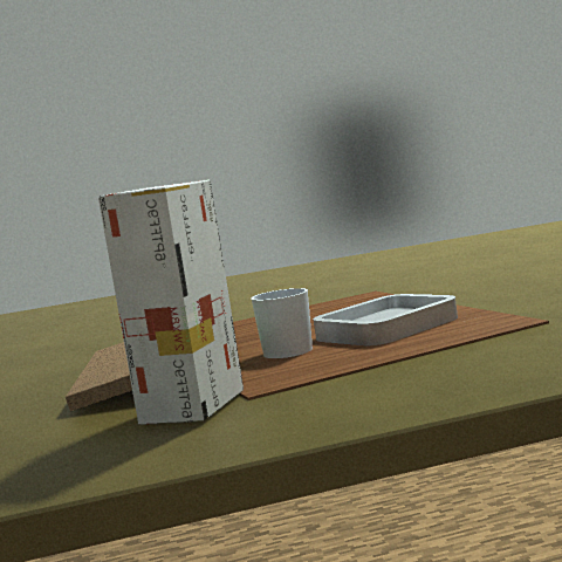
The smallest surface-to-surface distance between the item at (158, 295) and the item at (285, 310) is 94 mm.
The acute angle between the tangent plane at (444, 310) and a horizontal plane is 90 deg.
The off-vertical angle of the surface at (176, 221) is 1 deg.
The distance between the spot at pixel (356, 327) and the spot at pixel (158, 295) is 222 mm.
